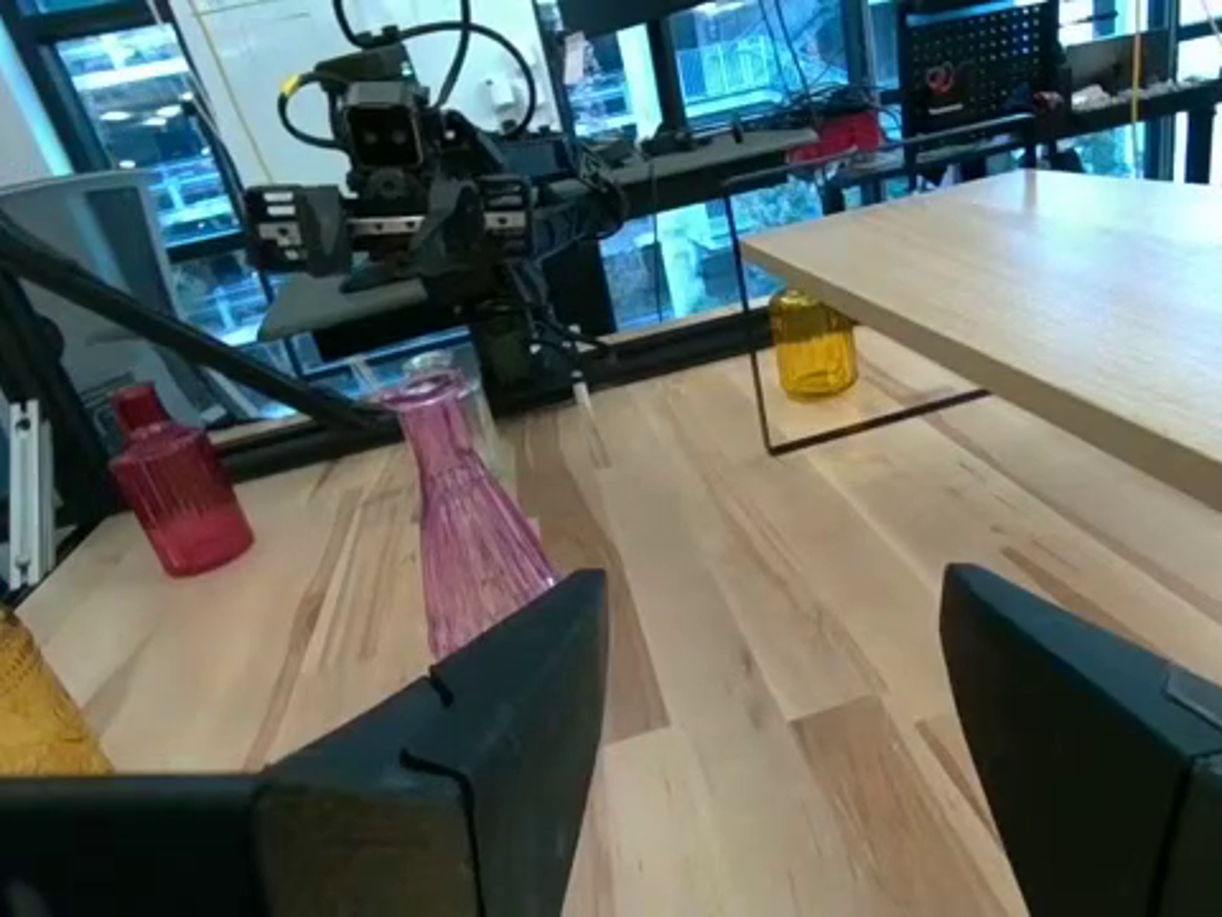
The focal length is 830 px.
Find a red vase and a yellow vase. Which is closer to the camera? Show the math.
Red vase: at (166, 467), depth: about 53.1 cm
Yellow vase: at (813, 332), depth: about 61.4 cm
Comparison: 53.1 < 61.4
Closer to the camera: red vase
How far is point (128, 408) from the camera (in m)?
0.533
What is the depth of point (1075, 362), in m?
0.230
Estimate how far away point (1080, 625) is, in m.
0.084
